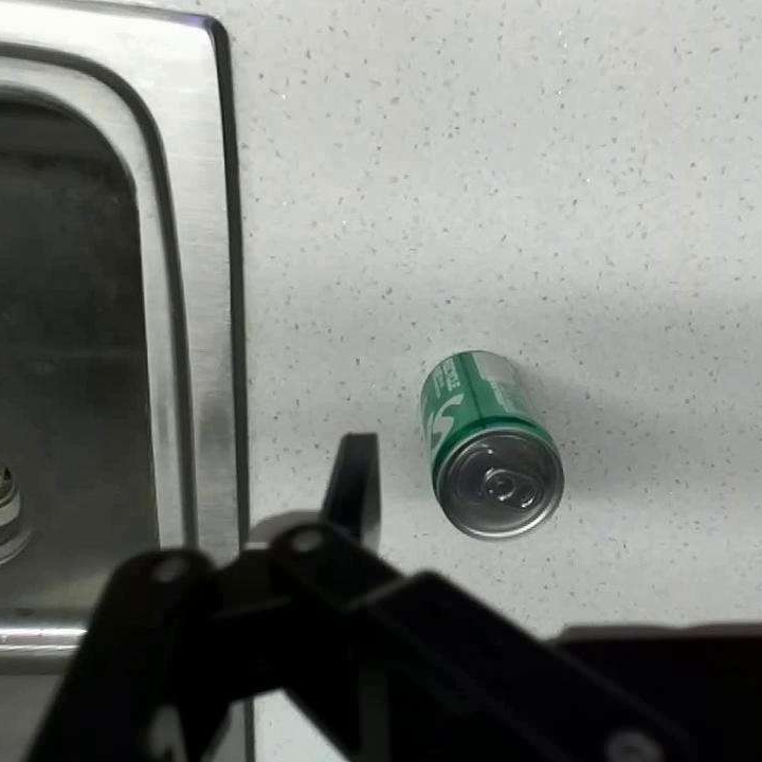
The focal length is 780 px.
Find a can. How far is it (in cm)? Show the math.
Location: (489, 440)
Endpoints: (431, 472), (538, 419)
Span in pixels = √((538 - 431)² + (472 - 419)²) = 119 px
True span ≈ 5.0 cm
Distance from the camera = focal length × true span / span in pixels = 780 × 5.0 / 119 = 32.8 cm
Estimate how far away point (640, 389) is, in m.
0.432
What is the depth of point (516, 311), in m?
0.410
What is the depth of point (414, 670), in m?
0.086
